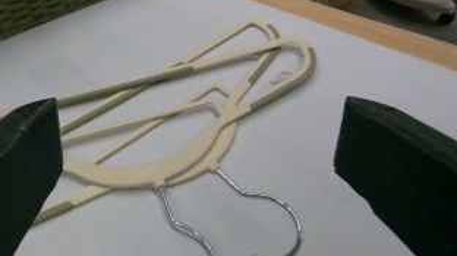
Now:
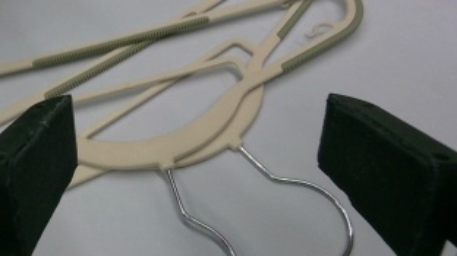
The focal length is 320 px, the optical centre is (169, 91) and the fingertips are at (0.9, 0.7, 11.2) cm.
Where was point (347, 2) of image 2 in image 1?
[304, 54]
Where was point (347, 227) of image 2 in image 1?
[297, 228]
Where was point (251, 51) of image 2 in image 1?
[227, 94]
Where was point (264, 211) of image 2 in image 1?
[235, 218]
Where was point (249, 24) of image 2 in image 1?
[226, 72]
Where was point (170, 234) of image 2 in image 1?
[161, 237]
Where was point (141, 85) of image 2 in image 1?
[138, 121]
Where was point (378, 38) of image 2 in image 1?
[328, 83]
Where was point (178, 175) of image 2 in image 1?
[169, 191]
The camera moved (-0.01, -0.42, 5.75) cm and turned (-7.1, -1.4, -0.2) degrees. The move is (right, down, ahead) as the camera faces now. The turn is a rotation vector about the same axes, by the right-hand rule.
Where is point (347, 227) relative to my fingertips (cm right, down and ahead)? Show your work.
In image 1: (297, 228)
Lens distortion: small
Without the rotation = (297, 228) rotated by (7.1, 1.4, 0.2) degrees = (300, 185)
Parallax in x = 300 - 347 = -47 px
Pixels from centre = 300 - 169 = 131 px
Depth = (focal length * move right - pixels from centre * move ahead) / parallax = (320 * (-0.01) - 131 * 5.75) / (-47) = (-3.2 - 753.25) / (-47) = -756.45 / (-47) = 16.1 cm
Right of the camera ~ 9.1 cm
Down from the camera ~ 6.9 cm
From the fingertips = (right, down, depth) - fingertips = (9.1, 6.9, 16.1) - (0.9, 0.7, 11.2) = (8.2, 6.2, 4.9) cm
Would the fingertips close on that exact spot? no
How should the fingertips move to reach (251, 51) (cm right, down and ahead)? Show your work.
In image 1: (227, 94)
Lens distortion: small
Without the rotation = (227, 94) rotated by (7.1, 1.4, 0.2) degrees = (236, 54)
Parallax in x = 236 - 251 = -15 px
Pixels from centre = 236 - 169 = 67 px
Depth = (focal length * move right - pixels from centre * move ahead) / parallax = (320 * (-0.01) - 67 * 5.75) / (-15) = (-3.2 - 385.25) / (-15) = -388.45 / (-15) = 25.9 cm
Right of the camera = (x - centre x) * depth / focal length = (251 - 169) * 25.9 / 320 = 6.6 cm
Down from the camera = (y - centre y) * depth / focal length = (51 - 91) * 25.9 / 320 = -3.2 cm
From the fingertips = (right, down, depth) - fingertips = (6.6, -3.2, 25.9) - (0.9, 0.7, 11.2) = (5.7, -3.9, 14.7) cm
Would the fingertips close on that exact spot? no
